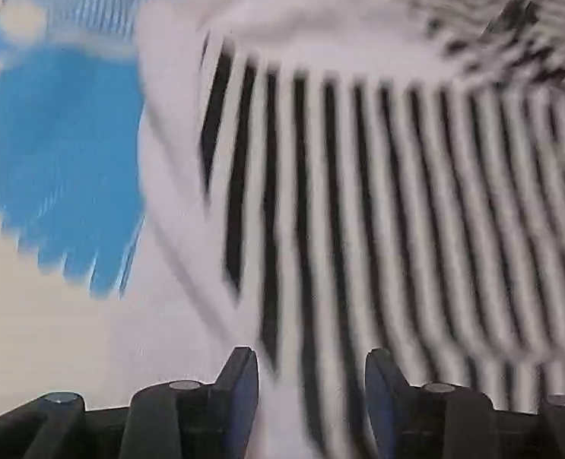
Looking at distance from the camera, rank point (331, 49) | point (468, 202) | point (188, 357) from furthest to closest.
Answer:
point (331, 49) > point (468, 202) > point (188, 357)

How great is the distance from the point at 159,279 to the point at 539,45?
26.5 cm

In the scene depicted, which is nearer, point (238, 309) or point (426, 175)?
point (238, 309)

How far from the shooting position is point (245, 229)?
242 millimetres

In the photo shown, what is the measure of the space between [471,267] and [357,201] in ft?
0.20

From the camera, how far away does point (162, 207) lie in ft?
0.80

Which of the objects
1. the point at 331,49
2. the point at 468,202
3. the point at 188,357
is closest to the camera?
the point at 188,357

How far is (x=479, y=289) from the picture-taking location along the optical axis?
0.782 feet

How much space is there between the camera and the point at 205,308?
0.23m

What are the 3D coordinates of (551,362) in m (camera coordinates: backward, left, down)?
(-0.219, -0.115, 0.057)

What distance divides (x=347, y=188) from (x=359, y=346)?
7.5cm

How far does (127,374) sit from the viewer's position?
8.38 inches

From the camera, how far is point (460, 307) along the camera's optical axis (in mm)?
233

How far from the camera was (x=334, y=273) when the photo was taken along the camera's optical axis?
0.779 ft

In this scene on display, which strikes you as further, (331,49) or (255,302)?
(331,49)

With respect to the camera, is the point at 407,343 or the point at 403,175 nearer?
the point at 407,343

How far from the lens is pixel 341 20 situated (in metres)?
0.33

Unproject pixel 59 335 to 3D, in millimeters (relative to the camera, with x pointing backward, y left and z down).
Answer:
(-219, 92, 43)

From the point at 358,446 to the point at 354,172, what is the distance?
125 millimetres

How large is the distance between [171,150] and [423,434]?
0.611 feet

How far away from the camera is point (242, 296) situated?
230 millimetres

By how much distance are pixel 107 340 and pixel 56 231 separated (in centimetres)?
5.8

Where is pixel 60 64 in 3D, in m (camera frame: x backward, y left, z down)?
(-0.298, 0.128, -0.093)
